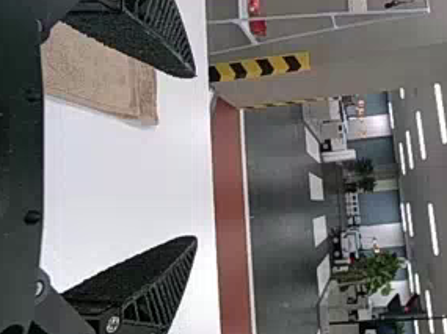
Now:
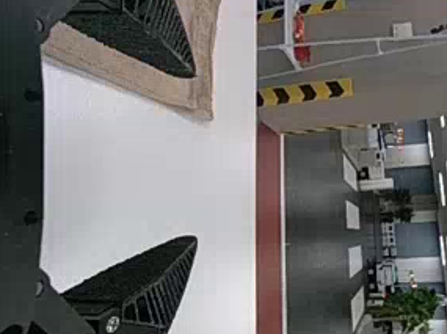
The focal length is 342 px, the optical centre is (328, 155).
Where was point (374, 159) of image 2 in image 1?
[336, 131]
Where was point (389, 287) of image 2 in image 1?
[354, 254]
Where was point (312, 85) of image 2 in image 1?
[269, 60]
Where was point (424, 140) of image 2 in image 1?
[385, 111]
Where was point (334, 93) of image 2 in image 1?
[292, 67]
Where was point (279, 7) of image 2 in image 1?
out of view
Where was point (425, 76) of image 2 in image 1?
[380, 50]
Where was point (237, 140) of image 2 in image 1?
[191, 122]
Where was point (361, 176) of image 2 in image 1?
[324, 148]
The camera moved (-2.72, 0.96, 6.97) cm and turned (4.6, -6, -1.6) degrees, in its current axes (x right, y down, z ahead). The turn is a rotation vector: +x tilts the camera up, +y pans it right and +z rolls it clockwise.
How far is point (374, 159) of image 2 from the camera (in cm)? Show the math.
Same point in image 1: (336, 131)
Lens distortion: small
Corrected for the turn = (336, 131) rotated by (-4.6, 6, 1.6) degrees = (372, 159)
Disparity in x = 372 - 374 = -2 px, too small to triangulate
Estimated depth ≈ 931.8 cm
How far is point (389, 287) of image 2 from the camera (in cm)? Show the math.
Same point in image 1: (354, 254)
Lens distortion: small
Corrected for the turn = (354, 254) rotated by (-4.6, 6, 1.6) degrees = (388, 287)
Disparity in x = 388 - 389 = -1 px, too small to triangulate
Estimated depth ≈ 896.9 cm
